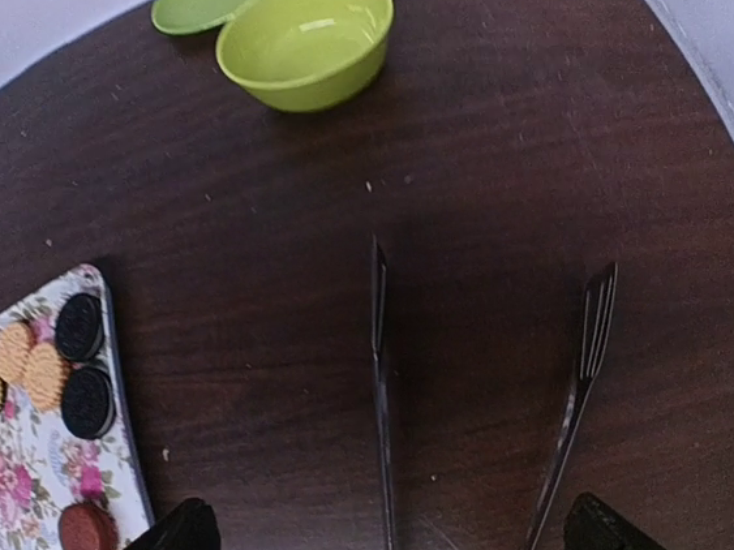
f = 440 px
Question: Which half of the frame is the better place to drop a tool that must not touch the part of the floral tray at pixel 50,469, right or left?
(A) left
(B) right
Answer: (B)

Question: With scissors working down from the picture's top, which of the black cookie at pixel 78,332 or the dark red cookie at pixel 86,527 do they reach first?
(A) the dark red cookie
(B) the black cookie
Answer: (B)

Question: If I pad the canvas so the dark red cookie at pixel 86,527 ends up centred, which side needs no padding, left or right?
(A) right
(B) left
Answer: (A)

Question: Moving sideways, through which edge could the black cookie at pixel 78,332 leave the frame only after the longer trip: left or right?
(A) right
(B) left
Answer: (A)

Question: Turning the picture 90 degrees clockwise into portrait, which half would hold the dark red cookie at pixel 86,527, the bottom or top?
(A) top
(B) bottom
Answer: (A)

